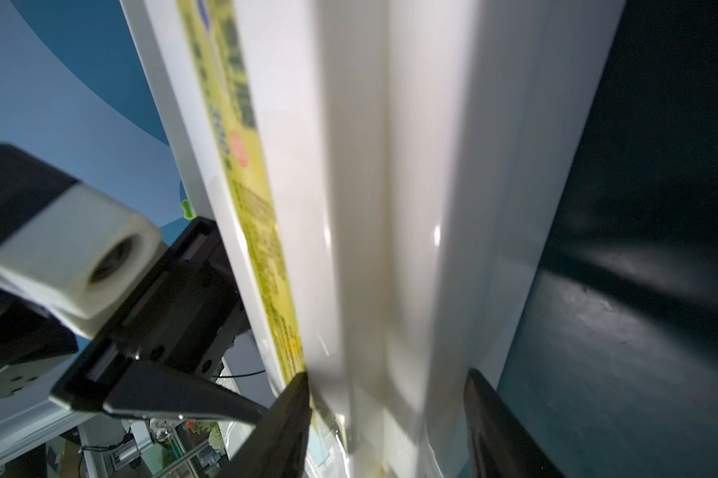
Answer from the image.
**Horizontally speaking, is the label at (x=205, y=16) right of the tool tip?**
No

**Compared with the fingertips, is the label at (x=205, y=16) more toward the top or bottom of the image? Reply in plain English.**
The label at (x=205, y=16) is closer to the top edge than the fingertips.

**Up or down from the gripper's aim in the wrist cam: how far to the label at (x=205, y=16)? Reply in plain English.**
Go 9.9 cm up.

